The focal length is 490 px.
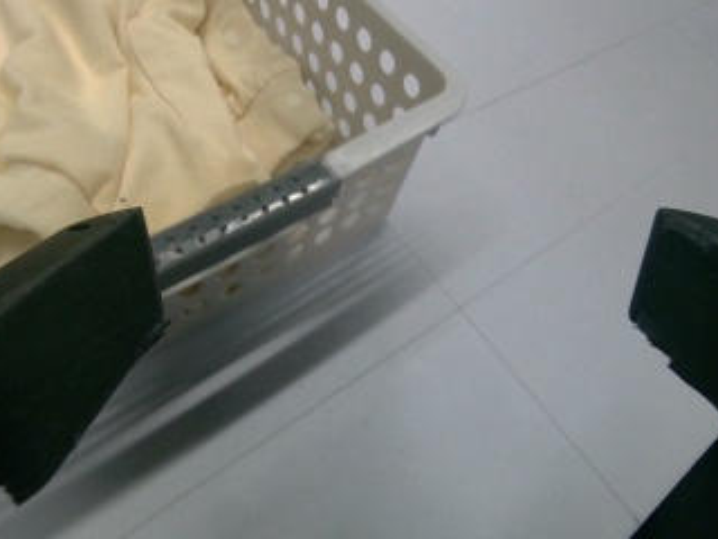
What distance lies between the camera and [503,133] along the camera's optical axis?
0.923 feet

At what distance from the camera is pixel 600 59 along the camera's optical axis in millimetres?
333

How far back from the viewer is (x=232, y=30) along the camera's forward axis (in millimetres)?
253

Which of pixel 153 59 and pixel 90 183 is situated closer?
pixel 90 183

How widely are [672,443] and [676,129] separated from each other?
0.205 m

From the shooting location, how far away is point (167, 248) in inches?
4.82

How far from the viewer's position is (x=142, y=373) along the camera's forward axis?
18.9cm

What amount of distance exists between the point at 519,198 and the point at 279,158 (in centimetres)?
12.7

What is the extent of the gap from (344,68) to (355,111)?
1.9cm

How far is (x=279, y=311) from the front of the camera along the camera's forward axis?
0.209 meters

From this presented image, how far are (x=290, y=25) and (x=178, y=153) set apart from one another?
8.6 centimetres

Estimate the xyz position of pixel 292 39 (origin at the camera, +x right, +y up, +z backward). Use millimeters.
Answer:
(-32, 112, -236)

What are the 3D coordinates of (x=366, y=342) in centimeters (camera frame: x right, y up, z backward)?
(0.3, -3.1, -20.8)

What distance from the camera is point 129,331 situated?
0.078 meters

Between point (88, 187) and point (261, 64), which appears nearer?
point (88, 187)

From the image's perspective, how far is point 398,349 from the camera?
0.208 metres

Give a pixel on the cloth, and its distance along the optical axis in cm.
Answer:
(52, 102), 19.3 cm

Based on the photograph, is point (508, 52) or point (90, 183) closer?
point (90, 183)
